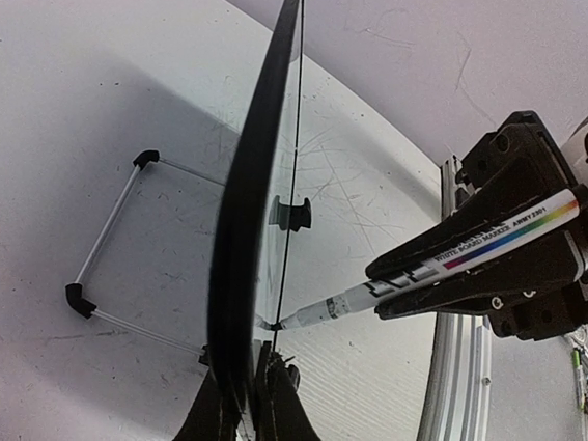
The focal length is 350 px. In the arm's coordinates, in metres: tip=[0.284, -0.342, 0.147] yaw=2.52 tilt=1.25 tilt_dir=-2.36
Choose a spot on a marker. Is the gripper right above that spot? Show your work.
Marker: at (556, 210)
Going straight down, the gripper lands at: (147, 410)
Gap right in the image ≈ 0.082 m
Gap up in the image ≈ 0.029 m
Image right, in the arm's axes = (cos(yaw), sin(yaw)) = (cos(2.52), sin(2.52)) = (-0.813, 0.582)
Image up, in the arm's axes = (-sin(yaw), cos(yaw)) = (-0.582, -0.813)
Move = gap right · image right + gap up · image up = 0.082 · (-0.813, 0.582) + 0.029 · (-0.582, -0.813) = (-0.084, 0.024) m
Target = tip + move = (0.284, -0.342) + (-0.084, 0.024) = (0.200, -0.318) m
Length of the move = √((-0.084)² + 0.024²) = 0.087 m
Lined up (within 0.02 m)? 0.087 ≥ 0.02, so no
